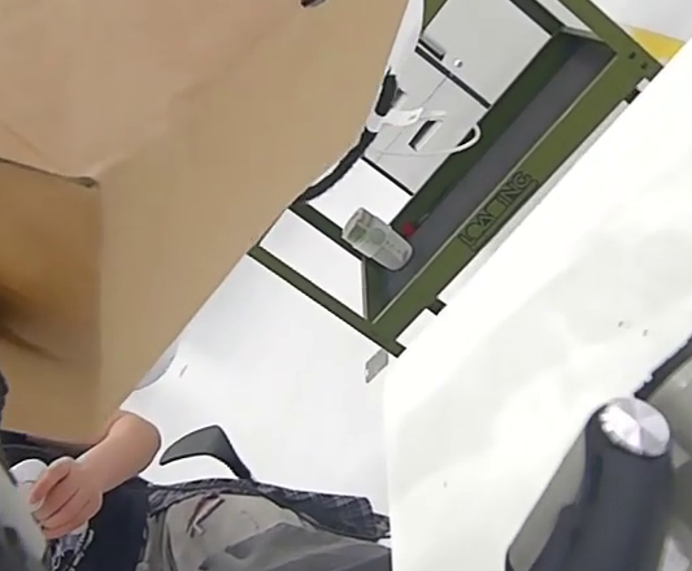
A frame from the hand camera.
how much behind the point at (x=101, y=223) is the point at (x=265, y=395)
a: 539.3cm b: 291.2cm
b
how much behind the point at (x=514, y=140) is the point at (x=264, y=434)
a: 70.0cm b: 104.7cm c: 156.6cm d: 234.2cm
c
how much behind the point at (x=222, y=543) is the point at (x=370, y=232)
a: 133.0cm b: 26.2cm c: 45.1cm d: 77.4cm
c
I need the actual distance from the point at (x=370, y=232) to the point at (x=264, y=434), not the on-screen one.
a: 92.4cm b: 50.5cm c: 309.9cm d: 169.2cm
d
